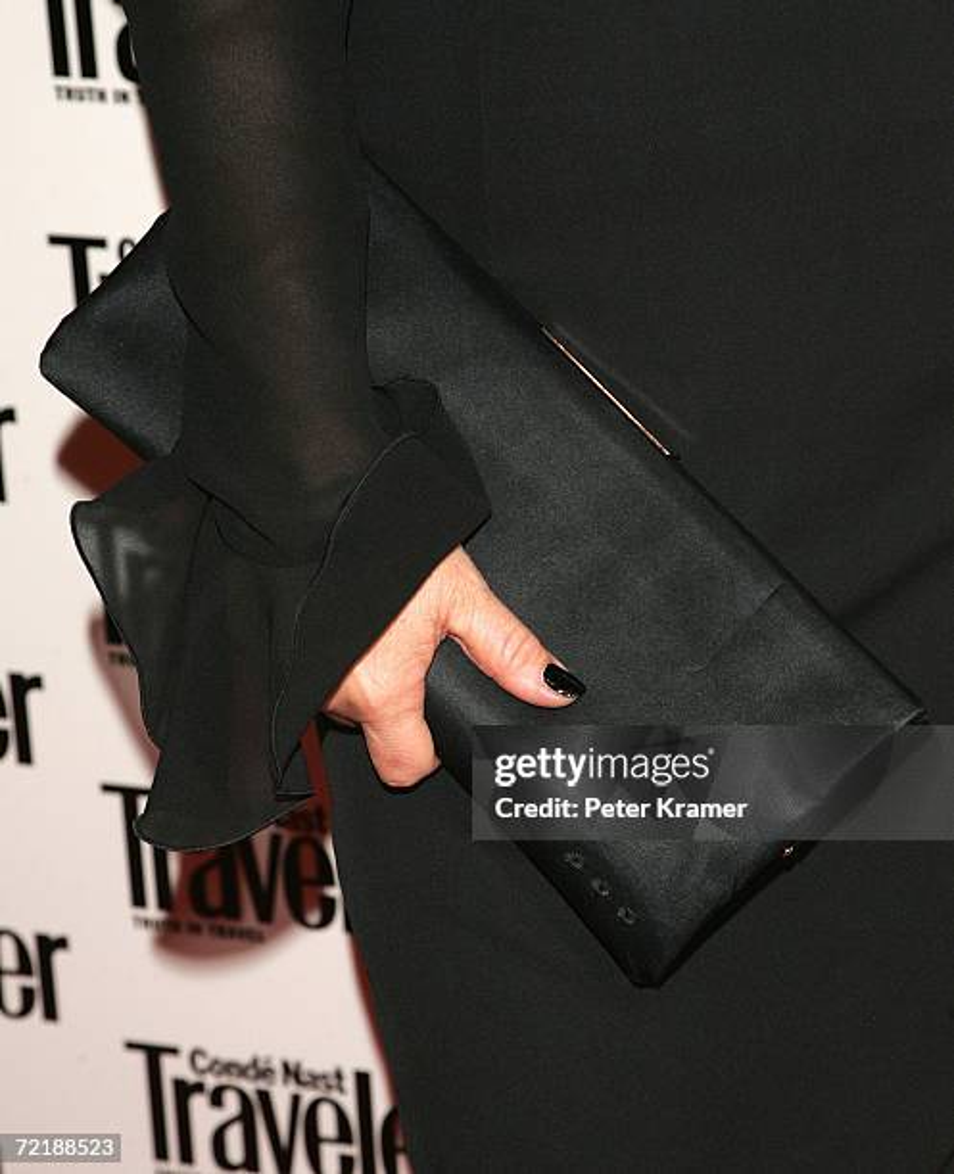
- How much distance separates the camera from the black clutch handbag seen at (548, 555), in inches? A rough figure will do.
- Somewhere near 37 in.
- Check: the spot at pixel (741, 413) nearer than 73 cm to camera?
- no
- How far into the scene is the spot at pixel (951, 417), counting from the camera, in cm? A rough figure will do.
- Somewhere near 95 cm.
